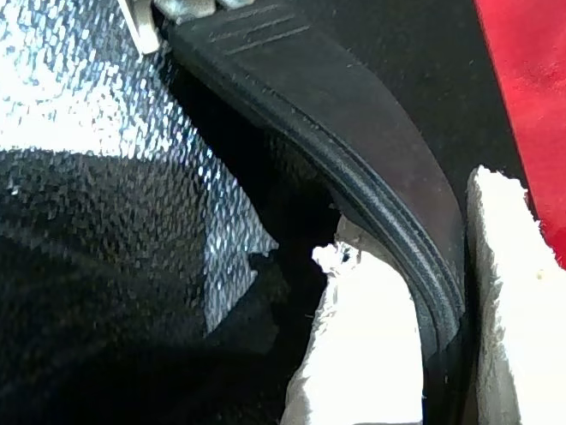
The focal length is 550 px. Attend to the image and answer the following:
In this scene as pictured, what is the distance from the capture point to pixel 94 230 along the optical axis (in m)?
0.129

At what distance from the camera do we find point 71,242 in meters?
0.128

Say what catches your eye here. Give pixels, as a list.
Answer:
- handle (387, 157)

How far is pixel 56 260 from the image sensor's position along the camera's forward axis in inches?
5.03

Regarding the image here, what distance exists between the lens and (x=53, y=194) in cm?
12.8
